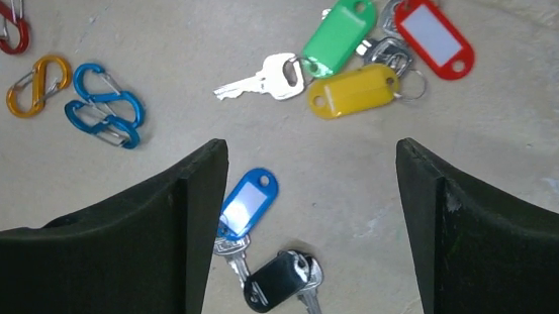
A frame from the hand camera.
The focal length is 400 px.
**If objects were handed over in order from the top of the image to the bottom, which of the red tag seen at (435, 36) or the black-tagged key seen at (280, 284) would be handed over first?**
the red tag

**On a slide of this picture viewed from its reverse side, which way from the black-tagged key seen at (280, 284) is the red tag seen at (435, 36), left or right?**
left

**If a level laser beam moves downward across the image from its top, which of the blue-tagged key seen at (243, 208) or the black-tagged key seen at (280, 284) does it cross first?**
the blue-tagged key

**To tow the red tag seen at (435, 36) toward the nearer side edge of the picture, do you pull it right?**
yes

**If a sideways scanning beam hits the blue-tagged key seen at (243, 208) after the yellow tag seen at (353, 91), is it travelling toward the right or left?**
left

